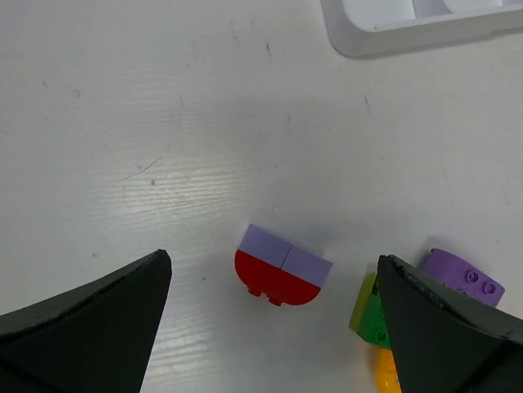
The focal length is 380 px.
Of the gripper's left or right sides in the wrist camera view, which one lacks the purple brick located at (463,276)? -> Left.
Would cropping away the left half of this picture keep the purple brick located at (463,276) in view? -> Yes.
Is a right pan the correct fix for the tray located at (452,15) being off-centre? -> Yes.
